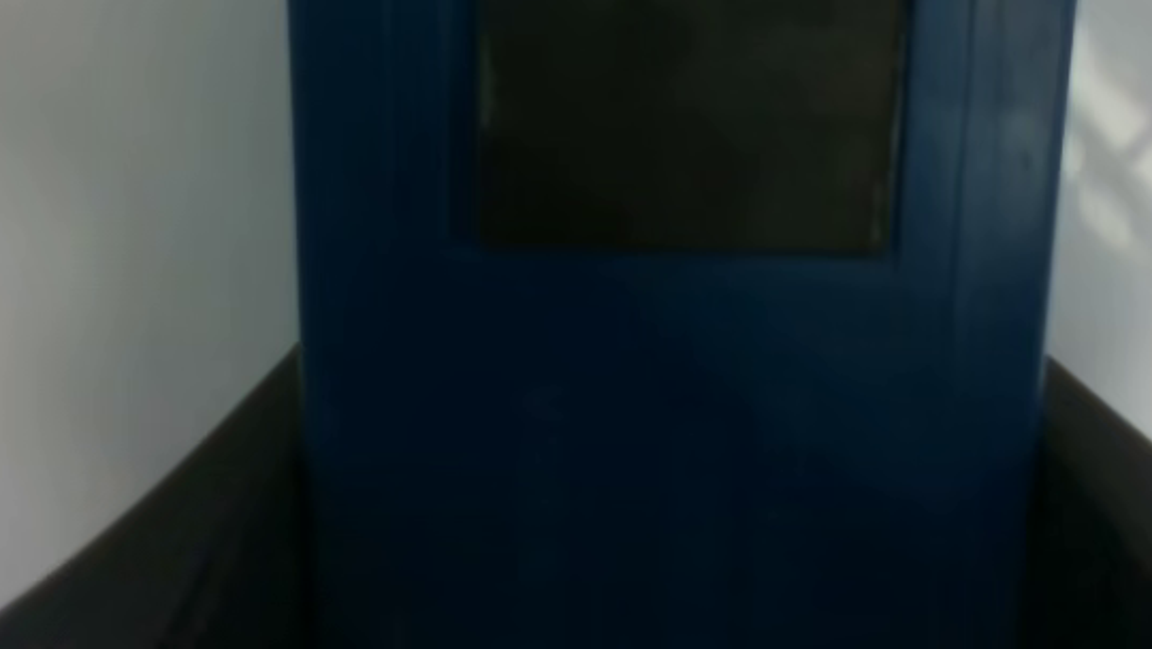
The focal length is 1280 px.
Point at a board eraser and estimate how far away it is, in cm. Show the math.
Position in the image: (683, 223)
Edge pixels: (299, 220), (1052, 220)
Apparent size = 1052 - 299 = 753 px
Actual size: about 5.4 cm
Depth = focal length * actual size / apparent size = 1280 * 5.4 / 753 = 9.2 cm
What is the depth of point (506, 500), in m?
0.096
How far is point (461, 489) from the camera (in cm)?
9.6
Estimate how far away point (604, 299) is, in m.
0.093
